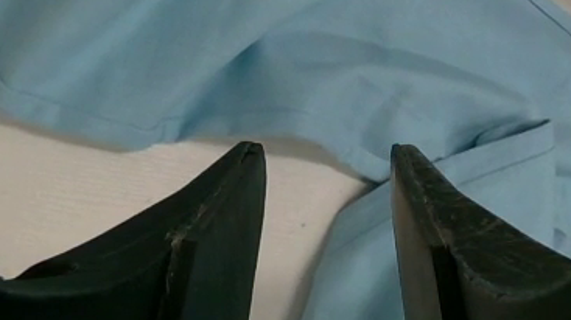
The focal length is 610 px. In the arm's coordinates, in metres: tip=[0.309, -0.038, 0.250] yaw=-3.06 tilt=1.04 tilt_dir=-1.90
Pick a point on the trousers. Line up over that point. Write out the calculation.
Trousers: at (361, 3)
Going straight down, the gripper lands at: (108, 124)
Error right in the image ≈ 0.166 m
Error up in the image ≈ 0.081 m
Image right, in the arm's axes = (cos(yaw), sin(yaw)) = (cos(-3.06), sin(-3.06)) = (-0.997, -0.082)
Image up, in the arm's axes = (-sin(yaw), cos(yaw)) = (0.082, -0.997)
Move = error right · image right + error up · image up = 0.166 · (-0.997, -0.082) + 0.081 · (0.082, -0.997) = (-0.159, -0.094) m
Target = tip + move = (0.309, -0.038) + (-0.159, -0.094) = (0.150, -0.132) m
Distance to move = √((-0.159)² + (-0.094)²) = 0.185 m
Lined up before the move (within 0.02 m)? 0.185 ≥ 0.02, so no
